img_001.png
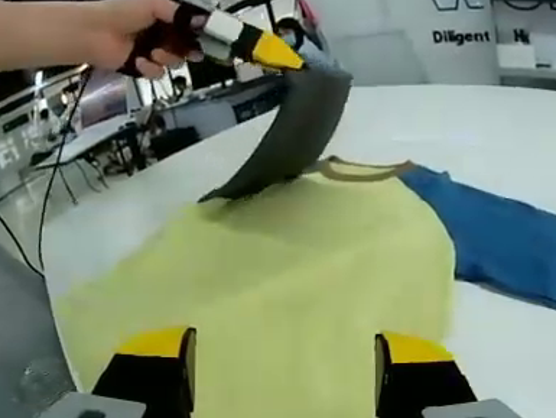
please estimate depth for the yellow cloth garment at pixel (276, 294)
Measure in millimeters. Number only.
243
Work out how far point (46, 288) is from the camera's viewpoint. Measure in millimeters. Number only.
333
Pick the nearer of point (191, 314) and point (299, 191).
point (191, 314)
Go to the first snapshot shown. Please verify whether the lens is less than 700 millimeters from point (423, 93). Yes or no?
no
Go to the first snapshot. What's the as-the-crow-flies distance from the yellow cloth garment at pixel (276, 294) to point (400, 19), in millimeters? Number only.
2780
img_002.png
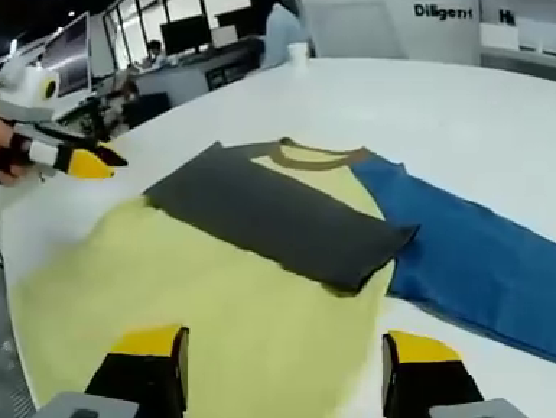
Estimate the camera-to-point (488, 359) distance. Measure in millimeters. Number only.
142
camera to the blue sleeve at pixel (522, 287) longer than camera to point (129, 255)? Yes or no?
no
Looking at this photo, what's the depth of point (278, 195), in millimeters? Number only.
330
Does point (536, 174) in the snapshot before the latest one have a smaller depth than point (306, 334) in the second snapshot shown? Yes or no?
no
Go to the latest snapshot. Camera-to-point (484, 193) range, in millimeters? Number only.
272
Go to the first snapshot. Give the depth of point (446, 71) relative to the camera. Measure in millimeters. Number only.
2151
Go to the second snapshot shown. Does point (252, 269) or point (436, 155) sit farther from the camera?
point (436, 155)
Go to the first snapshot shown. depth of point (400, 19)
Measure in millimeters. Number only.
2147
